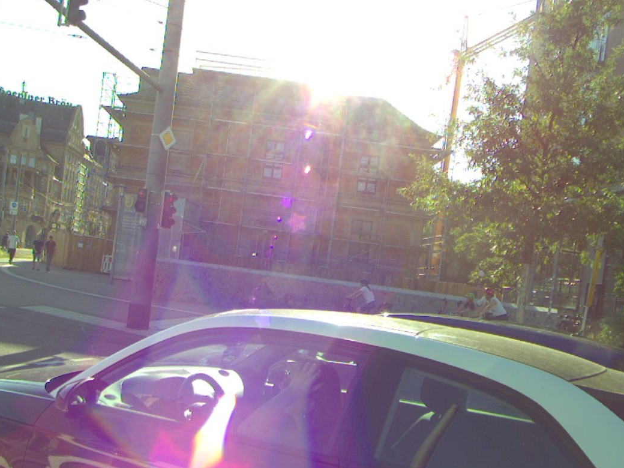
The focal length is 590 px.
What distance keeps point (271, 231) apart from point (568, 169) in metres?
28.5

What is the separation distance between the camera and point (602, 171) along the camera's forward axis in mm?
9411

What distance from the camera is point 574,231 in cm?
905

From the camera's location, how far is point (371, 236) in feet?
127

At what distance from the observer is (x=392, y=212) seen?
37.8 m

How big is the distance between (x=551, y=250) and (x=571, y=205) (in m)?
0.92

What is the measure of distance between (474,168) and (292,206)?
27.5m

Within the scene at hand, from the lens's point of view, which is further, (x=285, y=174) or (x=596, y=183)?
(x=285, y=174)

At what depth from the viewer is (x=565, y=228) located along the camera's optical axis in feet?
29.9

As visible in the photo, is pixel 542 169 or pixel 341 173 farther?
pixel 341 173

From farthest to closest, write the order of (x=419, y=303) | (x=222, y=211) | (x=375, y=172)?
(x=375, y=172)
(x=222, y=211)
(x=419, y=303)

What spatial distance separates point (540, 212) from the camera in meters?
9.53

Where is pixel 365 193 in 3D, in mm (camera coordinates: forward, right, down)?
(39073, 3350, -2467)

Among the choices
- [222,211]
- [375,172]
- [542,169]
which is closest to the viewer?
[542,169]

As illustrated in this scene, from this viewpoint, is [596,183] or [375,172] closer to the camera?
[596,183]

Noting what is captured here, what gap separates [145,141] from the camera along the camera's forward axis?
37.9 meters

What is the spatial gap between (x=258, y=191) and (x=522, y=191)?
1078 inches

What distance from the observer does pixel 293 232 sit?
3646 centimetres

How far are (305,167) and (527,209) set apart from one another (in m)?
28.2

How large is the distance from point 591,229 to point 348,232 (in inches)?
1142

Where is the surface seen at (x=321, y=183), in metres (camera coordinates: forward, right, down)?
(38.71, 0.55, -3.12)

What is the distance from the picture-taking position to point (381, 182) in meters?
39.0

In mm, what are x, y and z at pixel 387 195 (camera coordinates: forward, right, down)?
(38868, 4756, -2296)
